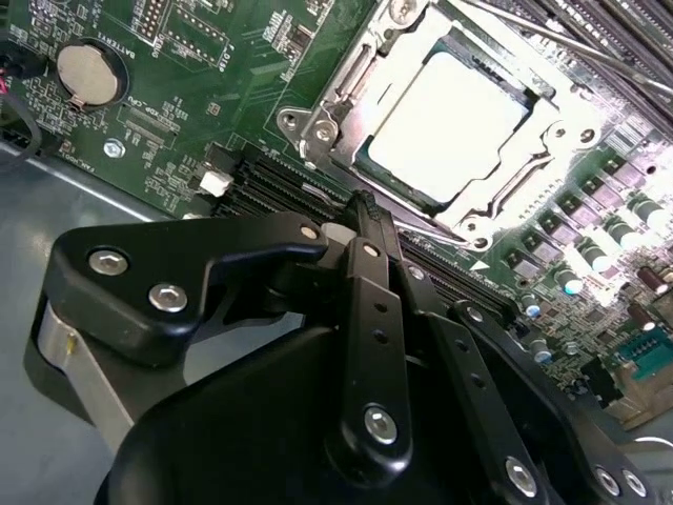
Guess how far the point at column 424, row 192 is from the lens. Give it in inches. About 6.3 inches.
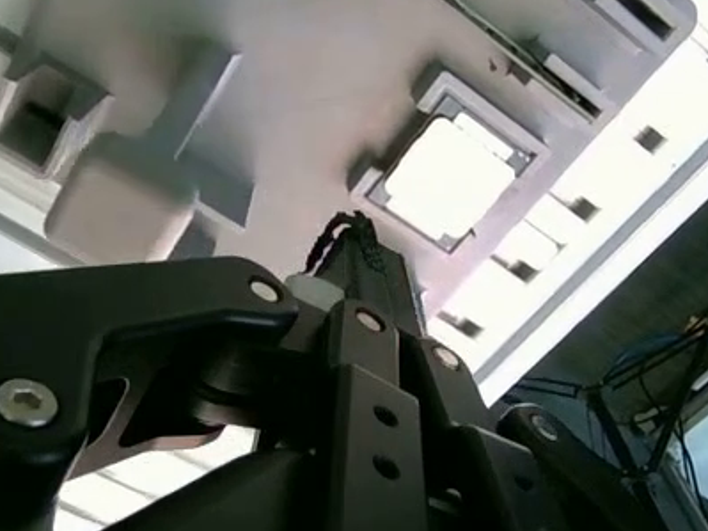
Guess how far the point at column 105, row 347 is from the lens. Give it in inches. About 3.5 inches.
